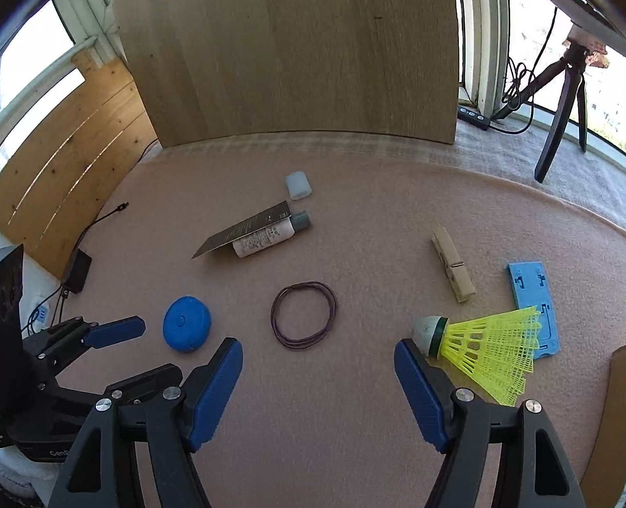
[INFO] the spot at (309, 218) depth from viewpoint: 217 mm
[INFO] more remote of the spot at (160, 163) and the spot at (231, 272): the spot at (160, 163)
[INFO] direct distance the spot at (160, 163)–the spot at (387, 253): 457 mm
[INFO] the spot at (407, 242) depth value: 197 mm
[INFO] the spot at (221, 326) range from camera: 197 mm
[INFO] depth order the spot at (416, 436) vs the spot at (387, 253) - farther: the spot at (387, 253)
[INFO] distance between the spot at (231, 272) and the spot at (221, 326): 51 mm
